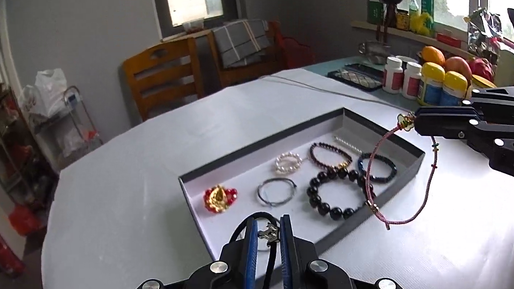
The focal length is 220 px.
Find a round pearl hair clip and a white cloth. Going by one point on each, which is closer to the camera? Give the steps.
Round pearl hair clip: pixel (288, 163), depth: about 32.6 cm
White cloth: pixel (121, 227), depth: about 26.4 cm
Comparison: 26.4 < 32.6
Answer: white cloth
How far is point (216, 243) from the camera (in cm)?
23.7
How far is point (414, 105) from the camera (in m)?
0.45
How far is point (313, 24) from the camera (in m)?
1.11
